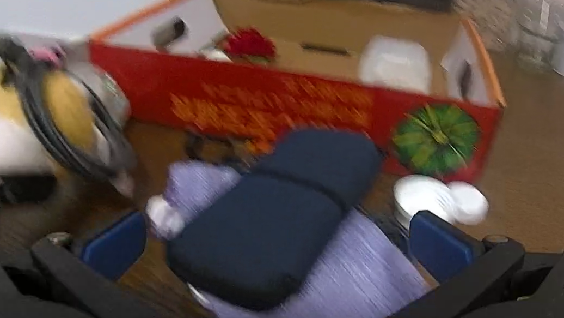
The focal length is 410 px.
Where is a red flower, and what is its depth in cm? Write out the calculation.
Pixel: (243, 44)
Edges: (224, 40), (274, 45)
Size in the image = sqrt((274 - 224)^2 + (45 - 40)^2) = 50 px
True size ≈ 5.7 cm
Distance from the camera = focal length * true size / size in the image = 410 * 5.7 / 50 = 46.7 cm
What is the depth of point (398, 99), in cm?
25.7
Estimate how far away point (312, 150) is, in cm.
24.3
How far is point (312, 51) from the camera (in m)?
0.500
